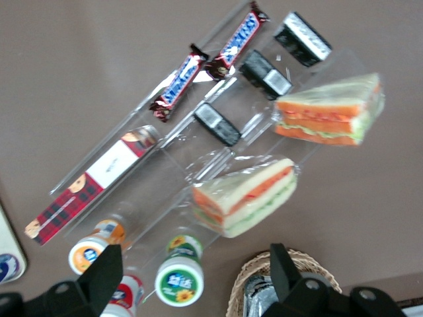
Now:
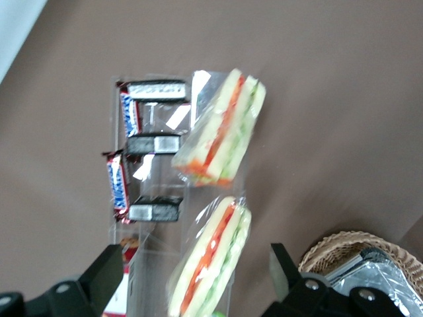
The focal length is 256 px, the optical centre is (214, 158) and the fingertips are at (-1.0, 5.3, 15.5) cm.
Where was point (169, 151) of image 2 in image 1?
[274, 89]
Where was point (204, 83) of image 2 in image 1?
[346, 63]
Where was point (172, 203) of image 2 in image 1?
[237, 130]
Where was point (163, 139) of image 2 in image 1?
[279, 76]
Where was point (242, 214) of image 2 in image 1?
[292, 181]
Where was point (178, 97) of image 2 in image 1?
[317, 56]
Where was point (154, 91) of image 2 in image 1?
[306, 35]
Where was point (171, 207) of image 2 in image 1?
[235, 132]
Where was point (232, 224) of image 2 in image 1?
[284, 181]
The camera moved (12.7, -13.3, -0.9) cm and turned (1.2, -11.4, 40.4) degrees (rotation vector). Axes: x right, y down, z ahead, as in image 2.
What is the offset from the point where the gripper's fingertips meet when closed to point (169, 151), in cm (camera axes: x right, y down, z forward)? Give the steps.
In image 1: (274, 89)
Lens distortion: small
Without the rotation = (274, 89) rotated by (-1.2, 11.4, -40.4) degrees = (264, 50)
Shift in y = 50 - 151 = -101 px
Pixels from centre = 50 - 158 = -108 px
Depth = (focal length * move down - pixels from centre * move ahead) / shift = (256 * (-13.3) - (-108) * (-0.9)) / (-101) = (-3404.8 - 97.2) / (-101) = -3502 / (-101) = 34.7 cm
Right of the camera = (x - centre x) * depth / focal length = (169 - 214) * 34.7 / 256 = -6.1 cm
Down from the camera = (y - centre y) * depth / focal length = (151 - 158) * 34.7 / 256 = -0.9 cm
From the fingertips = (right, down, depth) - fingertips = (-6.1, -0.9, 34.7) - (-1.0, 5.3, 15.5) = (-5.1, -6.2, 19.2) cm
If I closed now, would that point be between the fingertips? no
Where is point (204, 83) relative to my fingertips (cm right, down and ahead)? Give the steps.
In image 1: (346, 63)
Lens distortion: small
Without the rotation = (346, 63) rotated by (-1.2, 11.4, -40.4) degrees = (307, -26)
Shift in y = -26 - 83 = -109 px
Pixels from centre = -26 - 158 = -184 px
Depth = (focal length * move down - pixels from centre * move ahead) / shift = (256 * (-13.3) - (-184) * (-0.9)) / (-109) = (-3404.8 - 165.6) / (-109) = -3570.4 / (-109) = 32.8 cm
Right of the camera = (x - centre x) * depth / focal length = (204 - 214) * 32.8 / 256 = -1.3 cm
Down from the camera = (y - centre y) * depth / focal length = (83 - 158) * 32.8 / 256 = -9.6 cm
From the fingertips = (right, down, depth) - fingertips = (-1.3, -9.6, 32.8) - (-1.0, 5.3, 15.5) = (-0.3, -14.9, 17.3) cm
If I closed now, would that point be between the fingertips? no
